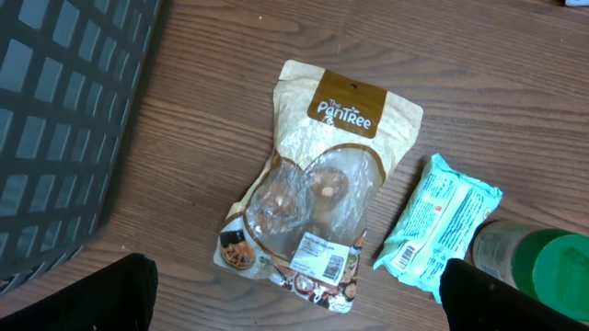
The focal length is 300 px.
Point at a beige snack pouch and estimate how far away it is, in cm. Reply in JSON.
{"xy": [346, 124], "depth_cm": 28.5}
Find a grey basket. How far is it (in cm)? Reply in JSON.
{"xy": [76, 41], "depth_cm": 19.0}
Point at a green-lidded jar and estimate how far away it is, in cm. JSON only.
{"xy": [530, 256], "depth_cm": 23.0}
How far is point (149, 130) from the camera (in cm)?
32.1
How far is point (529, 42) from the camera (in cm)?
32.0
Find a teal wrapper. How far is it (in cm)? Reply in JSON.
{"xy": [455, 200], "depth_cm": 28.3}
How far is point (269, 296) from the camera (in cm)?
31.0
